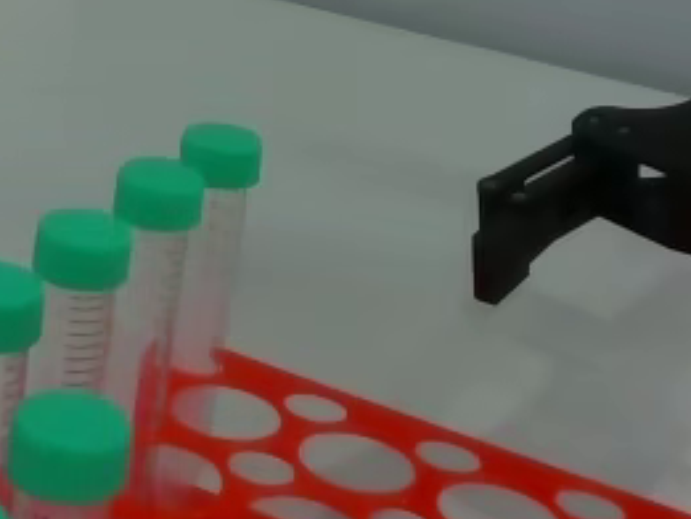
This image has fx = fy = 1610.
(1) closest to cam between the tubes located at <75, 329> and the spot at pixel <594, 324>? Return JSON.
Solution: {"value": "tubes located at <75, 329>"}
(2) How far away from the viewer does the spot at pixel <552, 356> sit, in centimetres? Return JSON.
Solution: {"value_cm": 60.4}
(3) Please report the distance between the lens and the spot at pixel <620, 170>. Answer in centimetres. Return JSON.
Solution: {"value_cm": 49.3}
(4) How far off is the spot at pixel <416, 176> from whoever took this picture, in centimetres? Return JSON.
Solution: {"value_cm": 74.6}
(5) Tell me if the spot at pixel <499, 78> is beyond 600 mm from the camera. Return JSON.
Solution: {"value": true}
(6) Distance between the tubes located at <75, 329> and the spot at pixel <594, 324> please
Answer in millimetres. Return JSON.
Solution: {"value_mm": 322}
